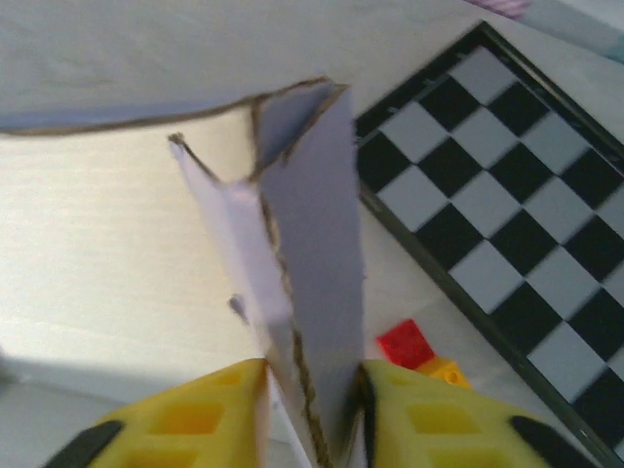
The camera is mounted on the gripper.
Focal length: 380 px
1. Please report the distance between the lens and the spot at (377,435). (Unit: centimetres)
7.1 cm.
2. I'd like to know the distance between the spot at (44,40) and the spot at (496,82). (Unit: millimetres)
429 mm.
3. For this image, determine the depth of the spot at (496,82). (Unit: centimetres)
31.7 cm.
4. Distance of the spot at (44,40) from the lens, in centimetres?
37.7 cm.
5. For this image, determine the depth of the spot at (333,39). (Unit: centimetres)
37.4 cm.
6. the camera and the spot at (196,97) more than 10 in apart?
Yes.
